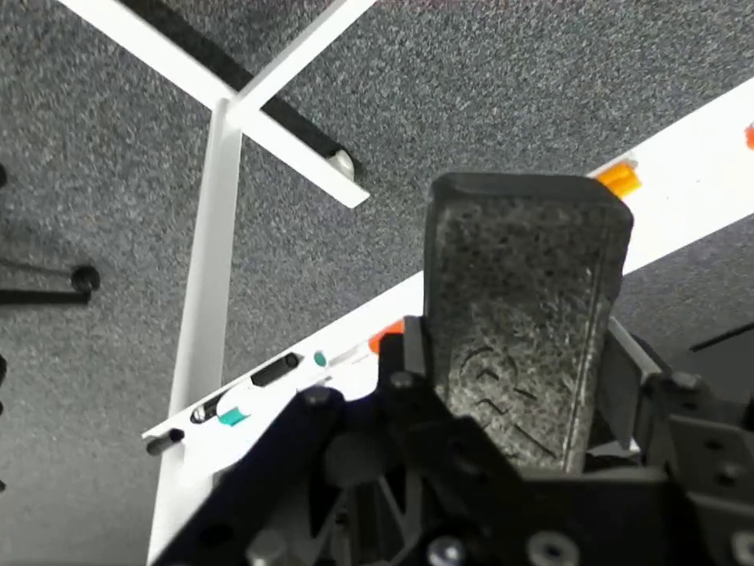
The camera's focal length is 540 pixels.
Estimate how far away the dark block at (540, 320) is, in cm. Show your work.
Physical size ≈ 4.9 cm
Edges: (424, 308), (606, 328)
Size in pixels = √((606 − 424)² + (328 − 308)²) = 183 px
Distance from the camera = focal length × physical size ÷ size in pixels = 540 × 4.9 ÷ 183 = 14.5 cm
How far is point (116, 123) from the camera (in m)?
1.117
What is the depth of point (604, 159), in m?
1.385
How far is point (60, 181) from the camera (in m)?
1.213
